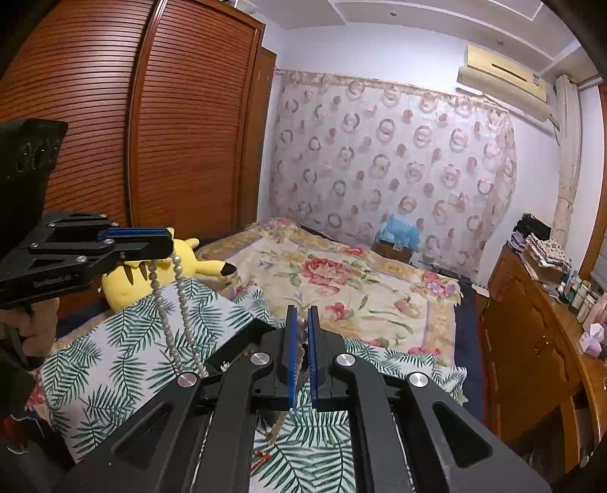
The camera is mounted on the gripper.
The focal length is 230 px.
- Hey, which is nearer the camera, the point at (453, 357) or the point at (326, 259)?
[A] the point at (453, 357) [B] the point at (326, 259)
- A
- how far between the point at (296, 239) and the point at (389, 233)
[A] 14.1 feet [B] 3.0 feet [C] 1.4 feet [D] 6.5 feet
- B
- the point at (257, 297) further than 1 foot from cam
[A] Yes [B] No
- A
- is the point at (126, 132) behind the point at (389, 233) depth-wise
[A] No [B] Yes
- A
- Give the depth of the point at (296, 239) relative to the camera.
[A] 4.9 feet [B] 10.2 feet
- A
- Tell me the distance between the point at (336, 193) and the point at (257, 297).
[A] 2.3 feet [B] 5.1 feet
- B
